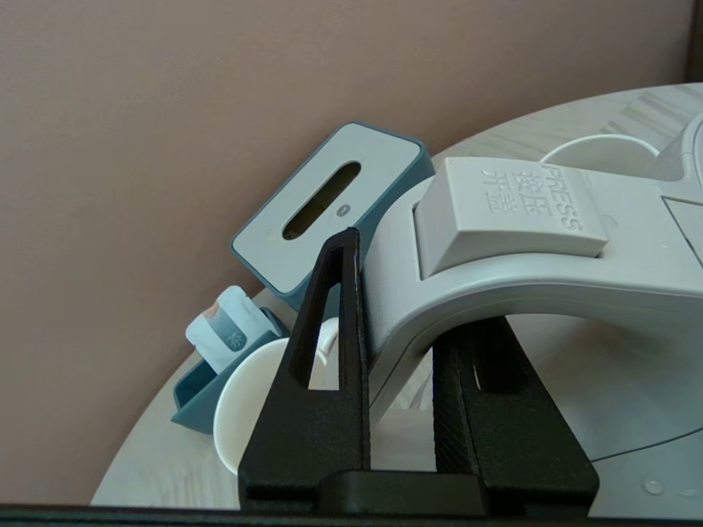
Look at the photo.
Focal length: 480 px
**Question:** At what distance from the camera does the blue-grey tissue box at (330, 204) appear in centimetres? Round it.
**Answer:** 41

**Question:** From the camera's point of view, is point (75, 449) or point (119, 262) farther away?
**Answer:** point (75, 449)

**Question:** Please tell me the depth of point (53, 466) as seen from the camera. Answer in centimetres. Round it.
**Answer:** 53

